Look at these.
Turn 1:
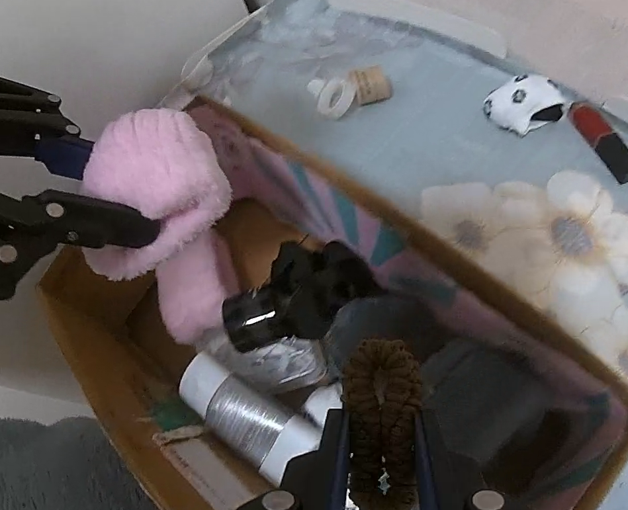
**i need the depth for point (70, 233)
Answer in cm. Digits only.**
11.4

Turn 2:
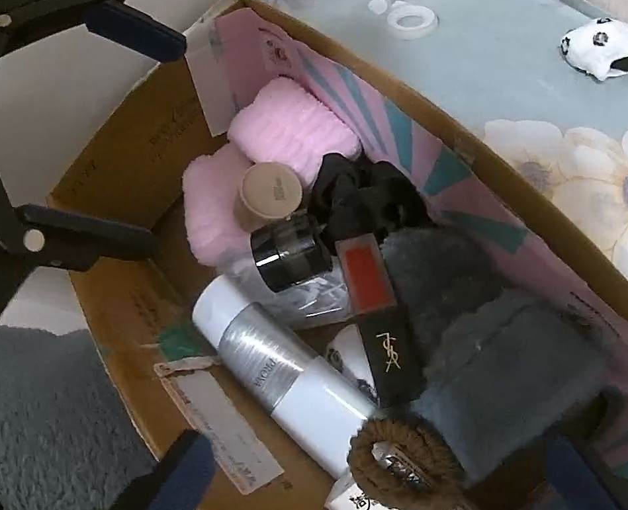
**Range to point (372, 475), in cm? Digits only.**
15.4

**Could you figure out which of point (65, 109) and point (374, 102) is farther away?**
point (65, 109)

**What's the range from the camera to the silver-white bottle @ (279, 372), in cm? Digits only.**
19.3

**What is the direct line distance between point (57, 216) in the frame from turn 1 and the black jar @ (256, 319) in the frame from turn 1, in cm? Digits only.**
12.8

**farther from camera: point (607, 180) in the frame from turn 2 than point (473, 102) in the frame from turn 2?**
no

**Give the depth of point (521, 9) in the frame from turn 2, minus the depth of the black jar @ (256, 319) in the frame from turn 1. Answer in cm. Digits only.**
4.0

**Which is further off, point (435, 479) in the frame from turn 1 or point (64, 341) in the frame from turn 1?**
point (64, 341) in the frame from turn 1

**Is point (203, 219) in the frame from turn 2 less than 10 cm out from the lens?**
no

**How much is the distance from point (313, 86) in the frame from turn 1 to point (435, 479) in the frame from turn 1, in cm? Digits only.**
35.5

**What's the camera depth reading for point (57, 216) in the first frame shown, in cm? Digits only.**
10.7

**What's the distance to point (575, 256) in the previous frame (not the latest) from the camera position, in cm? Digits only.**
23.4

